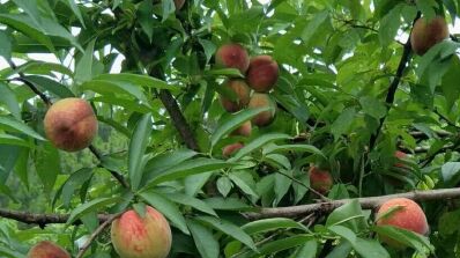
[INFO] the cluster of peaches near <247, 88> major axis length: 15 cm
[INFO] object width the cluster of peaches near <247, 88>: 8 cm
